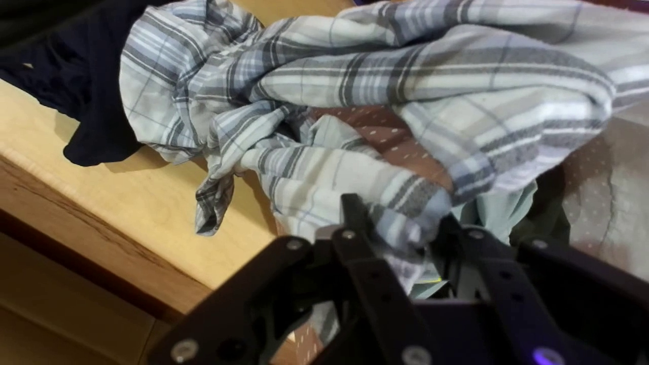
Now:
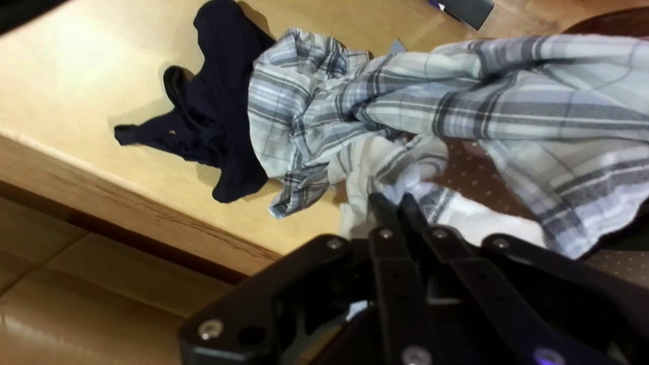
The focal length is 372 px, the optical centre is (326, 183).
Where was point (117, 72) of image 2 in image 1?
out of view
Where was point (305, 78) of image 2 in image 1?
[202, 34]
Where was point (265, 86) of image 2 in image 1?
[149, 30]
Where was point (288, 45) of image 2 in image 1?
[198, 2]
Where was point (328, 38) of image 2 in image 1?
[246, 13]
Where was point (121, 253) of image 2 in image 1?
out of view
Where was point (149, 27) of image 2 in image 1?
out of view
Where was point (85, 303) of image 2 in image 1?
out of view
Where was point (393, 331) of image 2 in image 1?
on the gripper
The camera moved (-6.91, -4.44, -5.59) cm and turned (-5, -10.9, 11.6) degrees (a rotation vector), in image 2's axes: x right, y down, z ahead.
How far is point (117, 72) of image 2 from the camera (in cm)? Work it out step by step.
Match in image 1: out of view, so can't triangulate
Estimated depth ~ 58.1 cm
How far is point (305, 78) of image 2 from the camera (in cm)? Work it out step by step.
Match in image 1: (202, 34)
Lens distortion: small
Corrected for the turn = (202, 34) rotated by (5, 10.9, -11.6) degrees = (244, 25)
Parallax in x = 244 - 305 = -61 px
Pixels from centre = 244 - 326 = -82 px
Depth = (focal length * move right - pixels from centre * move ahead) / parallax = (372 * (-6.91) - (-82) * (-5.59)) / (-61) = (-2570.52 - 458.38) / (-61) = -3028.9 / (-61) = 49.7 cm
